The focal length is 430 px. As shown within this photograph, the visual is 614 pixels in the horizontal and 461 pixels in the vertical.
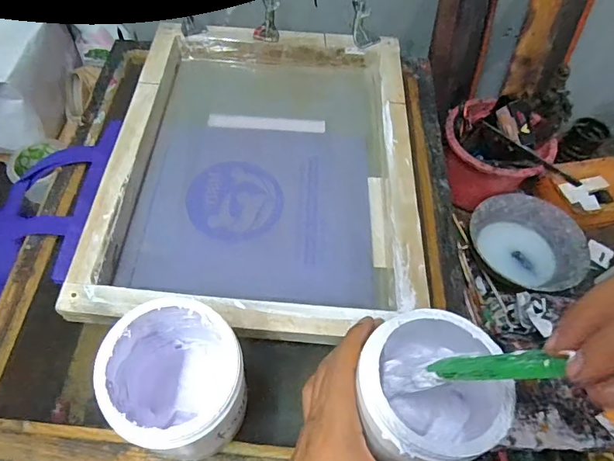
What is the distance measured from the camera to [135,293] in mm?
416

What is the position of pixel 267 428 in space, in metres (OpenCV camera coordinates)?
(-0.038, 0.185, 0.403)

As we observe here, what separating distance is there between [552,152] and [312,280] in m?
0.411

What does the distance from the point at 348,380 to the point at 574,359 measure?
6.30 inches

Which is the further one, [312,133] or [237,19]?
[237,19]

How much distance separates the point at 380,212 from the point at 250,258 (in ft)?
0.546

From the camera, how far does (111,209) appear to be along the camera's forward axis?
17.93 inches

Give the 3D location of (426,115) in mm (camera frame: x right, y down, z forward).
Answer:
(168, -164, 638)

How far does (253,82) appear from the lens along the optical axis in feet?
2.067

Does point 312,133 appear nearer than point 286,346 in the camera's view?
No

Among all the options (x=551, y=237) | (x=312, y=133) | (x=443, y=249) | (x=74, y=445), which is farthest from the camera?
(x=551, y=237)

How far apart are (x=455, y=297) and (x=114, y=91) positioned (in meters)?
0.539

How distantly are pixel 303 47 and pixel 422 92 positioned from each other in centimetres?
18.7

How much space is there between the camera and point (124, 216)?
19.24 inches

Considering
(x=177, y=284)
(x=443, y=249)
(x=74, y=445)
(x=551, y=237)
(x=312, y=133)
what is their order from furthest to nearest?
(x=551, y=237) > (x=312, y=133) > (x=443, y=249) > (x=177, y=284) > (x=74, y=445)

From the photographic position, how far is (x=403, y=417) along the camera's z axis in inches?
13.51

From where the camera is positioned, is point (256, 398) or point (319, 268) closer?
point (256, 398)

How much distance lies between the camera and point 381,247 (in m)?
0.509

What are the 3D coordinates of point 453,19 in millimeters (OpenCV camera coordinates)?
(227, -331, 706)

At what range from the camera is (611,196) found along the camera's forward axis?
764 mm

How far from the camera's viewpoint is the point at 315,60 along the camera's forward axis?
0.651m

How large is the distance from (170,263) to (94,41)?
0.511 metres

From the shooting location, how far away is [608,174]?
0.766m
